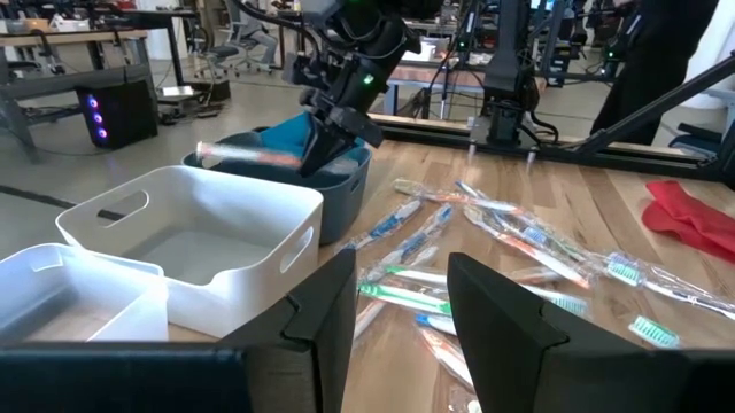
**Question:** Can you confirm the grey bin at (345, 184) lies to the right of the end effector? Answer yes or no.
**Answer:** No

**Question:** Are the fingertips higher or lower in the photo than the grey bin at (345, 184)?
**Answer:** Lower

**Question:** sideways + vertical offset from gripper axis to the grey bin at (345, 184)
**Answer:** Left 38 mm, down 55 mm

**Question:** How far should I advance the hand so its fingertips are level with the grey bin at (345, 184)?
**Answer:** 288 mm

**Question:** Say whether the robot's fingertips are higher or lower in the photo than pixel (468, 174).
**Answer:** Lower

